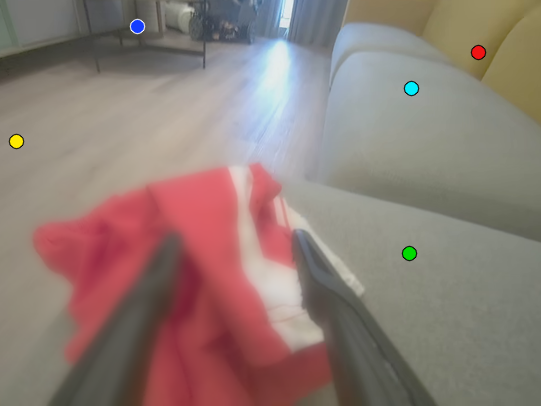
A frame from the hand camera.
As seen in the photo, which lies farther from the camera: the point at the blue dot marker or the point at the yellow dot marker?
The point at the blue dot marker.
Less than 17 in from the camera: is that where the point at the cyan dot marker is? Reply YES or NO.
NO.
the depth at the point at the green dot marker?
11.7 in.
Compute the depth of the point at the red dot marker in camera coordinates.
54.6 in.
